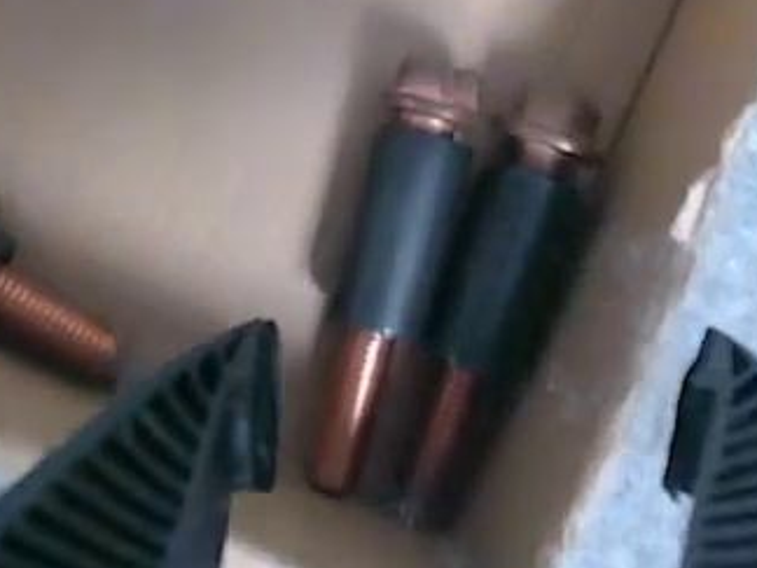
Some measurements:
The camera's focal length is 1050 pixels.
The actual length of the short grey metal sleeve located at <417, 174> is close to 0.034 m.
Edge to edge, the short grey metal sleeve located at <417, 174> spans 0.016 m.
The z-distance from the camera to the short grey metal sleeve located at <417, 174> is 0.176 m.
